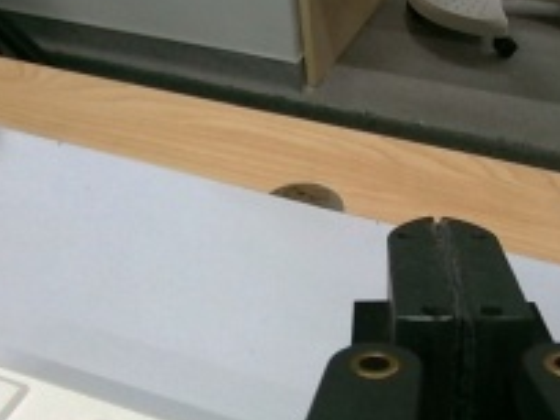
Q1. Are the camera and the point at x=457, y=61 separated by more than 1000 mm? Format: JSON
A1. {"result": true}

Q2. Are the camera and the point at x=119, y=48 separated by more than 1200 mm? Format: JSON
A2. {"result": true}

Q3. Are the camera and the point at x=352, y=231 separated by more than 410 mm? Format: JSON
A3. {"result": false}

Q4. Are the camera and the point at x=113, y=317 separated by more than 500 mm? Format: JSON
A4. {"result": false}

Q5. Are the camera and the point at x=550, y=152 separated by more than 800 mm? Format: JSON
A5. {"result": true}

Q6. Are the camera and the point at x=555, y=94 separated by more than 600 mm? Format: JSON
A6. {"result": true}

